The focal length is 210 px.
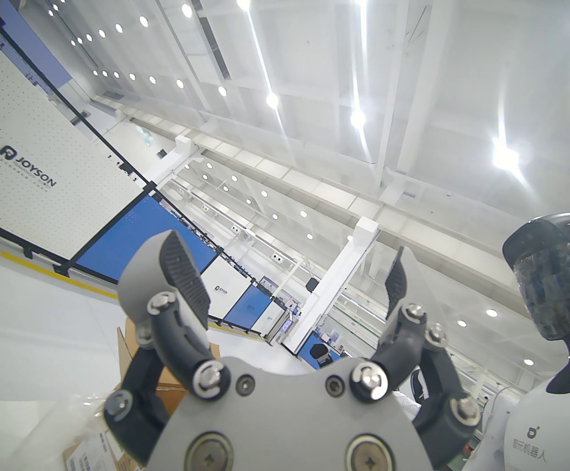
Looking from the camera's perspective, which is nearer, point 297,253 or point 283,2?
point 283,2

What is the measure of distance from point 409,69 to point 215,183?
11579mm

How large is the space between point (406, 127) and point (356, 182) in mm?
2878

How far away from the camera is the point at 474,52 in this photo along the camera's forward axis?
458.2cm

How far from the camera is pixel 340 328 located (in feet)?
34.677

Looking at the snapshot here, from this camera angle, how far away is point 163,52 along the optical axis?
9614 millimetres

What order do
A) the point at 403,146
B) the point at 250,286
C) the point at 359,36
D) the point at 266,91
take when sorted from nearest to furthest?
the point at 250,286 < the point at 359,36 < the point at 403,146 < the point at 266,91

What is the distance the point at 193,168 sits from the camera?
13.725m

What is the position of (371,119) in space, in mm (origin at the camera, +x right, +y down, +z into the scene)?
(2891, -4217, 7648)

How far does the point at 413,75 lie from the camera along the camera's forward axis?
19.565ft

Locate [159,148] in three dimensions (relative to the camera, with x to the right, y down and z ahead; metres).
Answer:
(-8.153, -5.331, 12.739)

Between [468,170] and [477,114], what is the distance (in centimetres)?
177.9

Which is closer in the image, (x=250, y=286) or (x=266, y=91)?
(x=250, y=286)

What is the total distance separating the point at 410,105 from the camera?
6.576 metres

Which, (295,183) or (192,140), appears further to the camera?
(192,140)

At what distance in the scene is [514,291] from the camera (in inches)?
254.37

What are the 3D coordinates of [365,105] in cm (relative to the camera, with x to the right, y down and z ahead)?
(261.2, -460.9, 738.7)

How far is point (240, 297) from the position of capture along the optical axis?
4457 mm

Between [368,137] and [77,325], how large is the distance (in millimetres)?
9243

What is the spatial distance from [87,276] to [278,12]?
9204 millimetres

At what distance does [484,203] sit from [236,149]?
1163.3 centimetres

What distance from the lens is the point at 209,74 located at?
30.335 ft

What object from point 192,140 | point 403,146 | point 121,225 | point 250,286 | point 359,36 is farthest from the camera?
point 192,140
